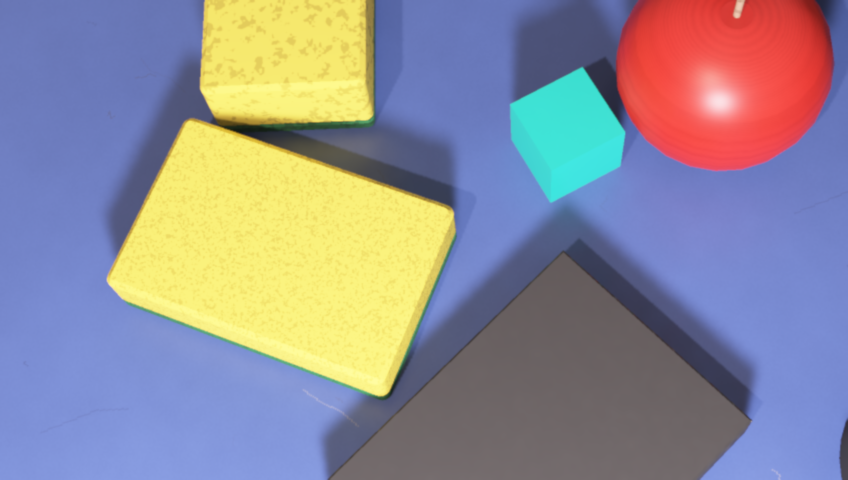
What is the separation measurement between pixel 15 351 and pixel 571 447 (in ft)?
0.70

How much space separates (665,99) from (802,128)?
0.166 feet

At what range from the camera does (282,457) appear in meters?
0.49

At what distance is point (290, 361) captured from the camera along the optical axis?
0.49 metres

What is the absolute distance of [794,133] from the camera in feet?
1.57

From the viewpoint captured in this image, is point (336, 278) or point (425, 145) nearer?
point (336, 278)

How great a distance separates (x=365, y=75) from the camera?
0.51 meters

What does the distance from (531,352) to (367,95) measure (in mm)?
116

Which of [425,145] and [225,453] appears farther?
[425,145]

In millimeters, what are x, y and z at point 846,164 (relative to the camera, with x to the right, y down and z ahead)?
(160, -29, 516)

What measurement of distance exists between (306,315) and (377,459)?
0.06 m

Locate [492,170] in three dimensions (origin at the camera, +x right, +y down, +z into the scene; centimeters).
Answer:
(2.6, -2.7, 52.6)

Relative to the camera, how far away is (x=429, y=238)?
1.611ft

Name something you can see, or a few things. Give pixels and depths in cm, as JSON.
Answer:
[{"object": "block", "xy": [566, 134], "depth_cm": 49.6}]

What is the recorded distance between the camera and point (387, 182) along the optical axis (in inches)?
20.78

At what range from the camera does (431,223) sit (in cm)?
49.3

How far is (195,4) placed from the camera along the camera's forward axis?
1.846ft
